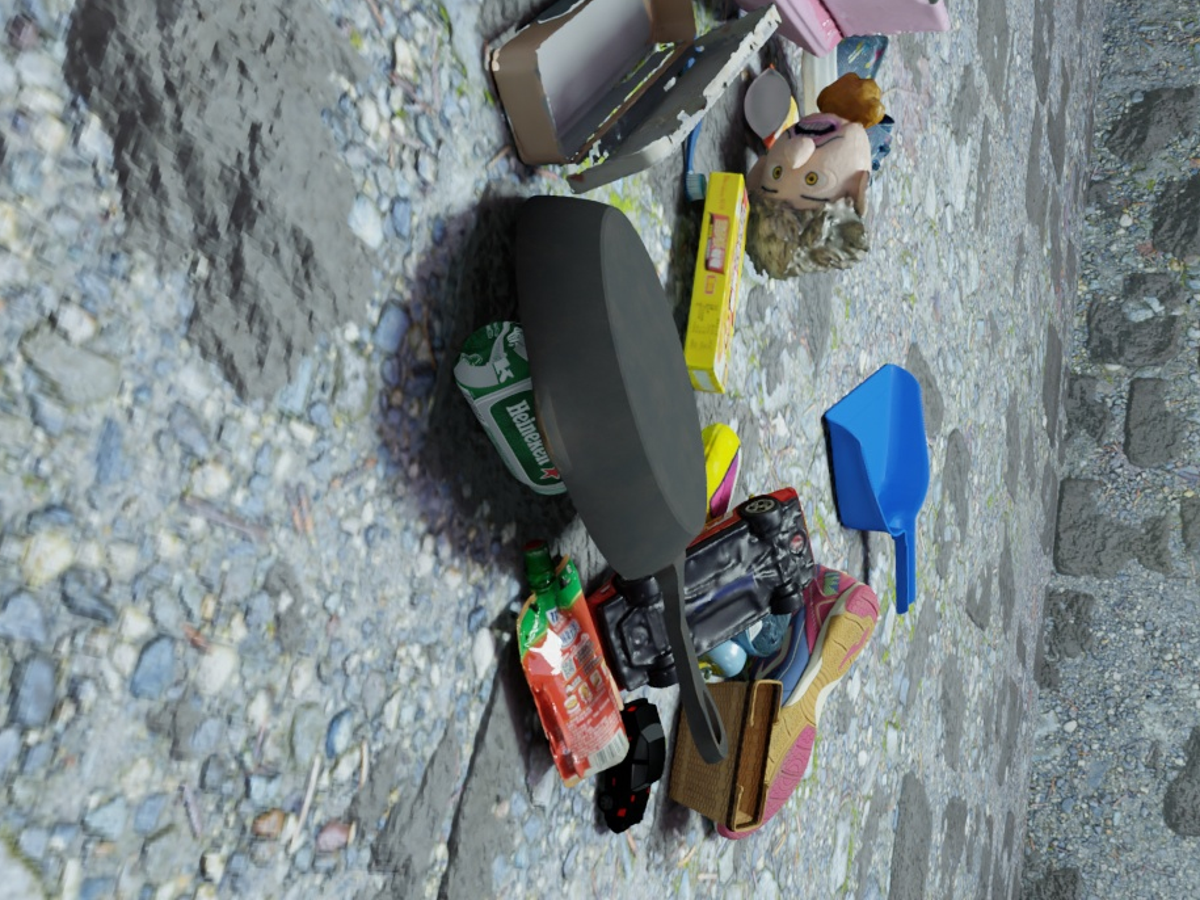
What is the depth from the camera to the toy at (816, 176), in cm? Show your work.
Opposite edges: (843, 74), (813, 272)
Physical span across the view ≈ 15.9 cm
Span in pixels = √((843 - 813)² + (272 - 74)²) = 200 px
Focal length ≈ 1200 px
Depth = focal length × physical span / span in pixels = 1200 × 15.9 / 200 = 95.4 cm
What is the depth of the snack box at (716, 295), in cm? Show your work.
Opposite edges: (732, 173), (701, 392)
Physical span across the view ≈ 16.6 cm
Span in pixels = √((732 - 701)² + (392 - 173)²) = 221 px
Depth = focal length × physical span / span in pixels = 1200 × 16.6 / 221 = 90.1 cm
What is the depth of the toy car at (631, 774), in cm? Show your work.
Opposite edges: (653, 704), (611, 831)
Physical span across the view ≈ 9.2 cm
Span in pixels = √((653 - 611)² + (831 - 704)²) = 134 px
Depth = focal length × physical span / span in pixels = 1200 × 9.2 / 134 = 82.4 cm
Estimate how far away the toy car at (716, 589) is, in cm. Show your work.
Opposite edges: (607, 655), (809, 533)
Physical span across the view ≈ 16.4 cm
Span in pixels = √((809 - 607)² + (655 - 533)²) = 236 px
Depth = focal length × physical span / span in pixels = 1200 × 16.4 / 236 = 83.4 cm
